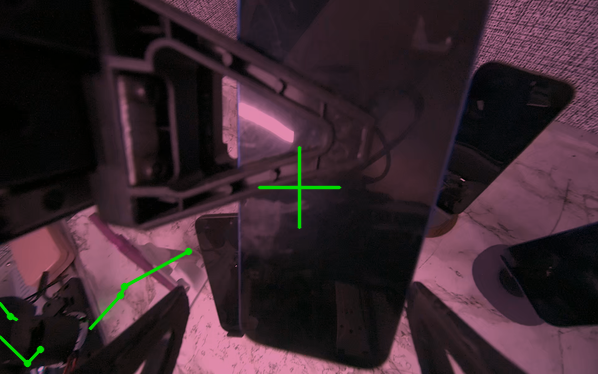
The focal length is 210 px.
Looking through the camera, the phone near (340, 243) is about 8 centimeters away.
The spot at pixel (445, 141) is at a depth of 6 centimeters.
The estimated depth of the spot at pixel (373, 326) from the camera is 9 centimeters.
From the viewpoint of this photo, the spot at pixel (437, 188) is 7 centimeters away.
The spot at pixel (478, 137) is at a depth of 22 centimeters.
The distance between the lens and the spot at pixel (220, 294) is 24 centimeters.
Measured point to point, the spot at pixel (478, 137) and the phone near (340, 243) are 23 centimeters apart.
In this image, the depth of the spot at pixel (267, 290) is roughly 9 centimeters.
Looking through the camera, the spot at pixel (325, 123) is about 6 centimeters away.
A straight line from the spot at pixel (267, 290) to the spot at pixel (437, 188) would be 7 centimeters long.
